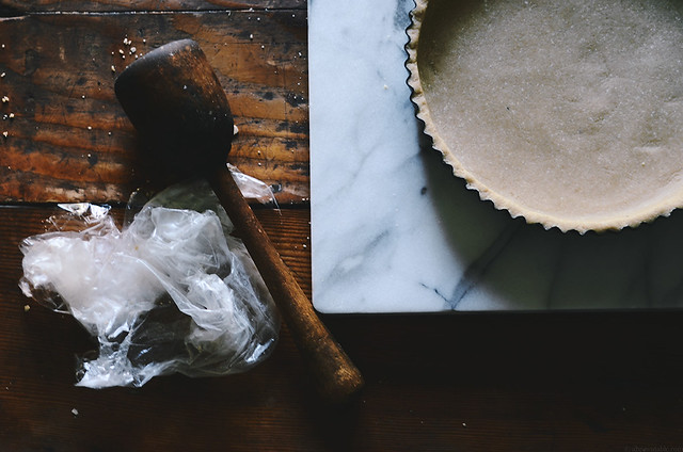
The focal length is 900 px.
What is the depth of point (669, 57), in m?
0.605
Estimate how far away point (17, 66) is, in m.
0.650
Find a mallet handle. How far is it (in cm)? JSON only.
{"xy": [289, 299], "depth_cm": 59.5}
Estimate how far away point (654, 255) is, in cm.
61.3
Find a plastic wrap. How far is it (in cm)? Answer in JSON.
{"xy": [154, 289], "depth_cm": 62.5}
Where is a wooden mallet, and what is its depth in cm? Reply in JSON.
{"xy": [204, 148], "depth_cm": 59.7}
